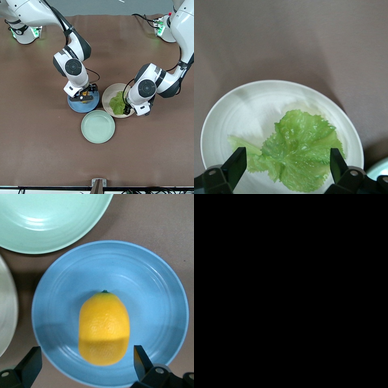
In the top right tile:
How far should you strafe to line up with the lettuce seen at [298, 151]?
Right by 1 centimetre

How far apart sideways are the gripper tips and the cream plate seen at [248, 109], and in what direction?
Left by 6 centimetres

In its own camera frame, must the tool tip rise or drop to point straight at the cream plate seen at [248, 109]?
Up

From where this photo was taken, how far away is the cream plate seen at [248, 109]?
About 22 centimetres

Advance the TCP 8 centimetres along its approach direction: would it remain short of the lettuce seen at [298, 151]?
No

